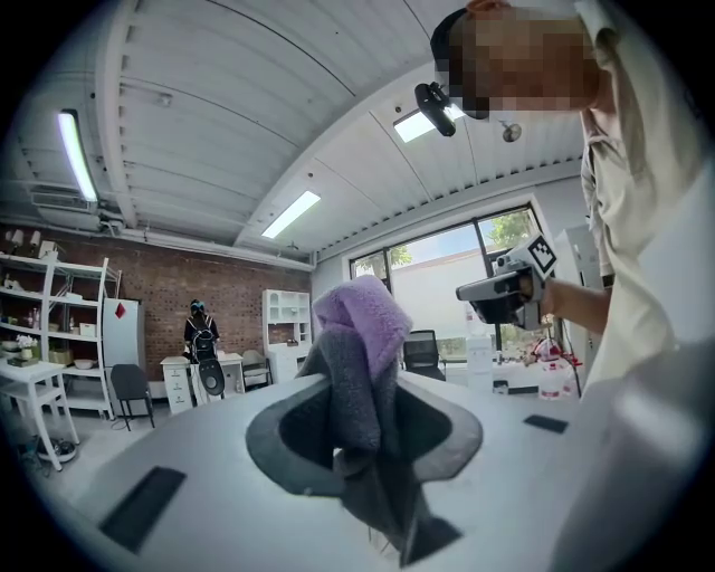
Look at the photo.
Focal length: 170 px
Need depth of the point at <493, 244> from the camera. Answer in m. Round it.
Somewhere near 2.16 meters.
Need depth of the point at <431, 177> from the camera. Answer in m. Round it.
Somewhere near 1.89 meters.
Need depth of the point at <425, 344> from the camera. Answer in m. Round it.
Somewhere near 2.23 meters.
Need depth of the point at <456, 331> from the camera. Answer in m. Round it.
Somewhere near 2.43 meters.
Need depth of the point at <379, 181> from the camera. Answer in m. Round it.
Somewhere near 1.96 meters.
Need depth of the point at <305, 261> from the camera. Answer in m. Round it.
Somewhere near 4.22 meters.
